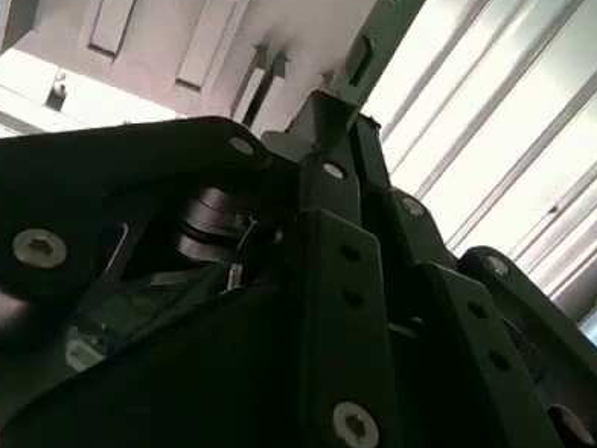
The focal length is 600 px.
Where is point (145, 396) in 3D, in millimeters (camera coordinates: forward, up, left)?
(65, -18, 16)

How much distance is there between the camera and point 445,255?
0.388 feet

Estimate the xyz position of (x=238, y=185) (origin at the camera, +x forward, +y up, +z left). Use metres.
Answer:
(0.110, 0.007, 0.011)

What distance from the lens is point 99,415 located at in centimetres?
6.1

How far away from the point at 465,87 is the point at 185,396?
0.28 metres

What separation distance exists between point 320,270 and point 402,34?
3.33 inches

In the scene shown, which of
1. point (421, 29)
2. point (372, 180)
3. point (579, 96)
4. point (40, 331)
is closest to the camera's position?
point (40, 331)

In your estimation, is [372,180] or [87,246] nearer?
[87,246]

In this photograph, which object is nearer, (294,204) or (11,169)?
(11,169)

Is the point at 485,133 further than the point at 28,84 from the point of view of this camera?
Yes

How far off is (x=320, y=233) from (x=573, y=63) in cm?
26.2

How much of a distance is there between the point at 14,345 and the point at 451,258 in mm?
81

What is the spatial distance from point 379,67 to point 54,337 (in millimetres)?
107

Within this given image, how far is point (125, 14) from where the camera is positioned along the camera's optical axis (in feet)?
0.88

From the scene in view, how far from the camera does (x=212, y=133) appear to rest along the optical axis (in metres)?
0.11

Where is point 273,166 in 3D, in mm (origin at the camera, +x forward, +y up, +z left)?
(120, 12, 5)

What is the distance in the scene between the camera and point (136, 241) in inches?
3.94

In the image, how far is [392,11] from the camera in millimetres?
152

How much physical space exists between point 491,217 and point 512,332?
25.9cm

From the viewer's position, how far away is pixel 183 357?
0.07 meters

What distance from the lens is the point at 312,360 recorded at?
2.78 inches

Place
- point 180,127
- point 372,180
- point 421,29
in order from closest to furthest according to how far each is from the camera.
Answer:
point 180,127
point 372,180
point 421,29

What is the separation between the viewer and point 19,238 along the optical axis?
0.234 feet
